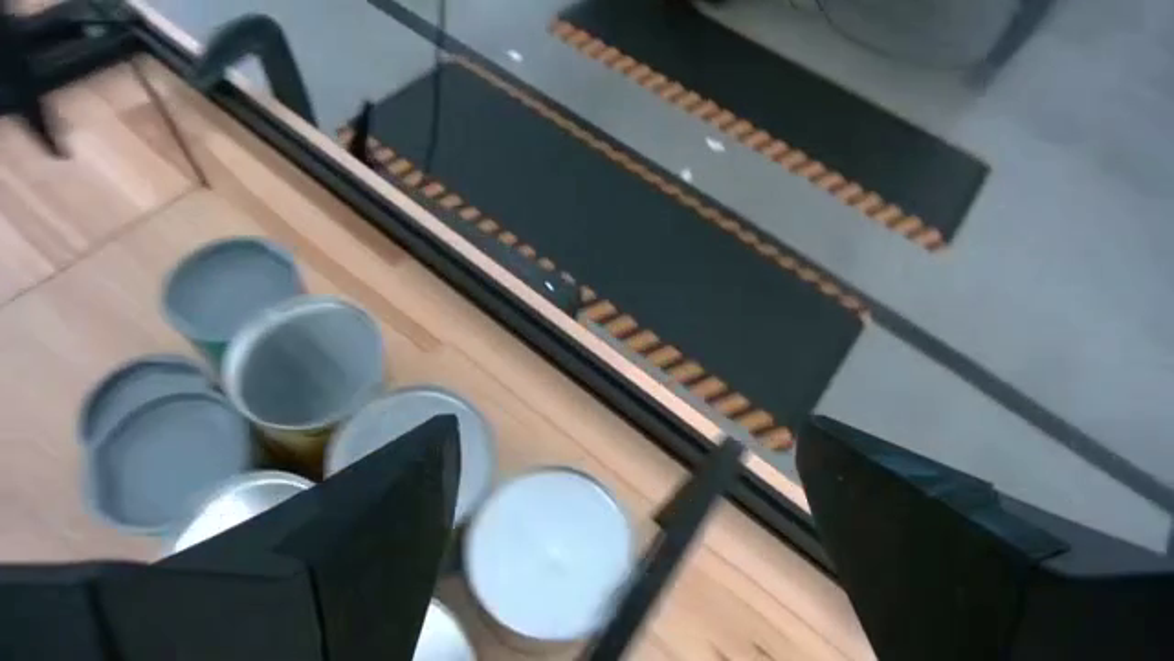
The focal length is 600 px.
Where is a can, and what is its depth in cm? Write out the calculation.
Pixel: (547, 535)
Edges: (474, 595), (626, 519)
Apparent span = √((626 − 474)² + (595 − 519)²) = 170 px
Real span ≈ 7.1 cm
Depth = focal length × real span / apparent span = 600 × 7.1 / 170 = 25.1 cm
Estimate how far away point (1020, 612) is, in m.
0.060
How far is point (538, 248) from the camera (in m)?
1.437
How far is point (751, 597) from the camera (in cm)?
36.6
